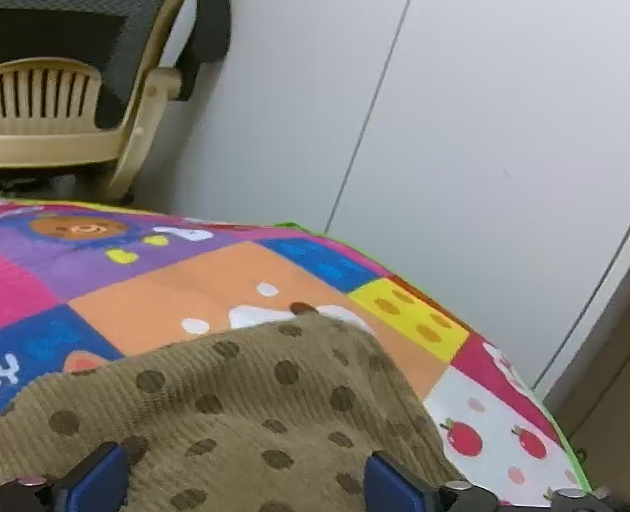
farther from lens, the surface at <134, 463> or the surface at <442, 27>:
the surface at <442, 27>
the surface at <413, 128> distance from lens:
653 millimeters
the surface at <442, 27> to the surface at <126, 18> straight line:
490 millimeters
